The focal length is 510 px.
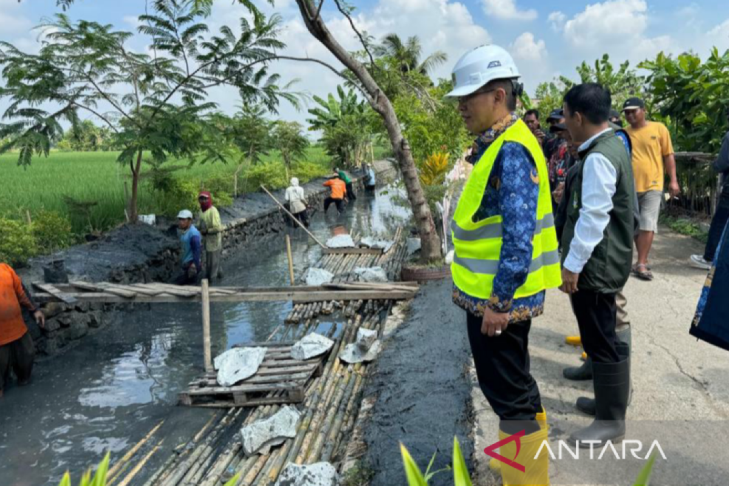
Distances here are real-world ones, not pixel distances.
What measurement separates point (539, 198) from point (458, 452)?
97 centimetres

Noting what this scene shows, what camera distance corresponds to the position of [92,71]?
9.48m

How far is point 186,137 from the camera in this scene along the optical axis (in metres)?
9.76

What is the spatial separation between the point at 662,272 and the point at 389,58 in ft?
34.1

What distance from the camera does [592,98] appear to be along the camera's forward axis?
2.36 metres

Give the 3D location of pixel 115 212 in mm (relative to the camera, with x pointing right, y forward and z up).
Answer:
(-5298, 10773, 653)

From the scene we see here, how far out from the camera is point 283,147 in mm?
17875

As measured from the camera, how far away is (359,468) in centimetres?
269

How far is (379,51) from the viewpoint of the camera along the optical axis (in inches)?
562

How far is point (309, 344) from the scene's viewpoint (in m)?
5.11

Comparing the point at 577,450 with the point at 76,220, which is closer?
the point at 577,450

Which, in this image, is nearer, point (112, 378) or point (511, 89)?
point (511, 89)

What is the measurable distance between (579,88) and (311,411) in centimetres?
304

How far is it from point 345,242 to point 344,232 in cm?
309

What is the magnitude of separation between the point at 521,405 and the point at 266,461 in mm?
2261

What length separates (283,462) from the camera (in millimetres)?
3447

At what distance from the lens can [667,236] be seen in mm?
7109

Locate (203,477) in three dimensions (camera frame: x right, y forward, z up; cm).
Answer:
(-109, 344, -159)

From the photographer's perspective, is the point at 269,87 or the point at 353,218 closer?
the point at 269,87

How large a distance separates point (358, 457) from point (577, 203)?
181 centimetres

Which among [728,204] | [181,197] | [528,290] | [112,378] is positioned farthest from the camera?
[181,197]

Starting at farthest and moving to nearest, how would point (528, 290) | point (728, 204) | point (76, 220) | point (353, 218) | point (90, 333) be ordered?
point (353, 218) > point (76, 220) > point (90, 333) > point (728, 204) > point (528, 290)

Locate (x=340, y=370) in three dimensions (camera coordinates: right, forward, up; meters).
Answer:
(-0.23, 4.92, -1.24)
